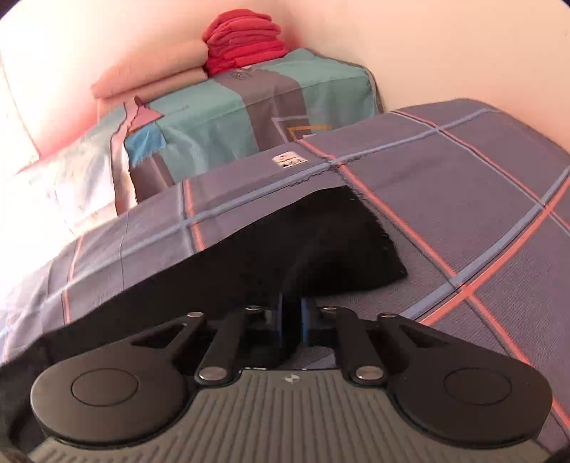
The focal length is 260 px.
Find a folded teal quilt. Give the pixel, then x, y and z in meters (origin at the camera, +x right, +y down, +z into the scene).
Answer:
(249,107), at (-0.106, -0.319, 0.626)

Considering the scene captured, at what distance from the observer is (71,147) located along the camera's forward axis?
2.113 ft

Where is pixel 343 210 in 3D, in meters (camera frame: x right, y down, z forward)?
(0.037, -0.015, 0.186)

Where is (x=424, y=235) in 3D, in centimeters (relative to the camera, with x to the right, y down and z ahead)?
(9.3, 0.2, 17.0)

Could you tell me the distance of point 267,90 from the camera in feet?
2.049

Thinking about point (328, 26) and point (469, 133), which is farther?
point (328, 26)

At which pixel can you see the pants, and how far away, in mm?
(257, 249), 179 mm

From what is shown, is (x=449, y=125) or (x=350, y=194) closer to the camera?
(x=350, y=194)

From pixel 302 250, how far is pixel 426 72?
1.985 feet

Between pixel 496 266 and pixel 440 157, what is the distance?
12.8 centimetres

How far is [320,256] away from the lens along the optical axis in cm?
16.2

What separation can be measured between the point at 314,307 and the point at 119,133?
731 mm

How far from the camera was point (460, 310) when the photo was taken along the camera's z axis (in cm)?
12.9

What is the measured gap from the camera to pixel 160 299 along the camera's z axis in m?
0.166

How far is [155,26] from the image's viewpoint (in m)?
0.806

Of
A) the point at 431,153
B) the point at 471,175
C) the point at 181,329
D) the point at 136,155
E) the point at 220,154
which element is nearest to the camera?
the point at 181,329

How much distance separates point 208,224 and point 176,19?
122.2 cm

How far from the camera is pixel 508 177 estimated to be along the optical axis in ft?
0.628

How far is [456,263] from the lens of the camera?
151 mm
